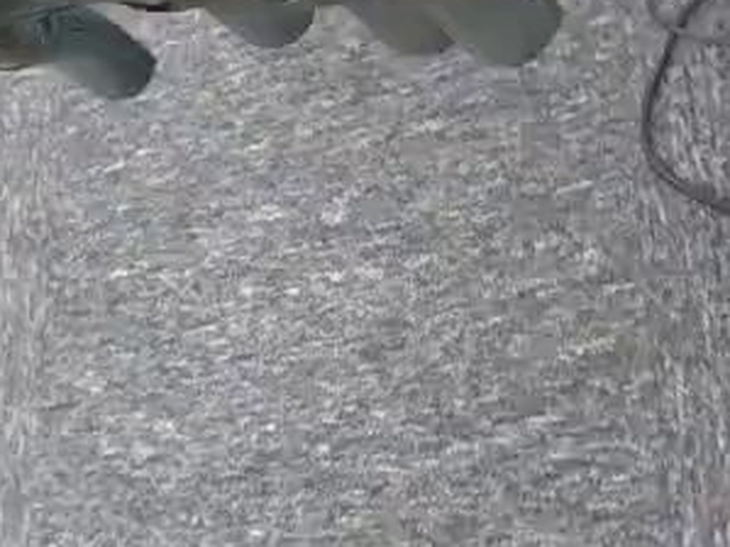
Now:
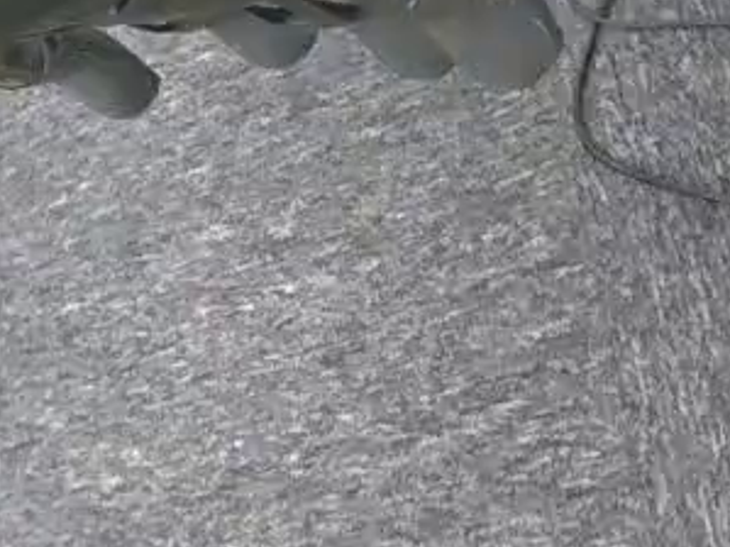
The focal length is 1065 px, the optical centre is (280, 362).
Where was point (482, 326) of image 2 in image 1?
[524, 335]
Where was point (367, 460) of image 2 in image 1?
[396, 459]
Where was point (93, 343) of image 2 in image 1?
[138, 311]
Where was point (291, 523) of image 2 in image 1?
[315, 514]
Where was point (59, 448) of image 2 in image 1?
[96, 412]
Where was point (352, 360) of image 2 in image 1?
[391, 356]
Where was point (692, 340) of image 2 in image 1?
out of view
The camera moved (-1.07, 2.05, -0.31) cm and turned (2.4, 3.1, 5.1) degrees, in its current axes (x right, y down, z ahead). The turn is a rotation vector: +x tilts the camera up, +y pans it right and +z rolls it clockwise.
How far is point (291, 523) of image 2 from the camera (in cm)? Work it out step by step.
Same point in image 1: (315, 514)
Lens distortion: small
Corrected for the turn = (315, 514) rotated by (-2.4, -3.1, -5.1) degrees = (273, 558)
Shift in y = 558 − 523 = 35 px
Pixels from centre = 558 − 362 = 196 px
Depth = (focal length × move down − pixels from centre × move ahead) ÷ shift = (1065 × 2.05 − 196 × (-0.31)) ÷ 35 = (2183.25 − (-60.76)) ÷ 35 = 2244.01 ÷ 35 = 64.1 cm
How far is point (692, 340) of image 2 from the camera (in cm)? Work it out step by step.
Same point in image 1: out of view, so can't triangulate
Estimated depth ≈ 54.6 cm
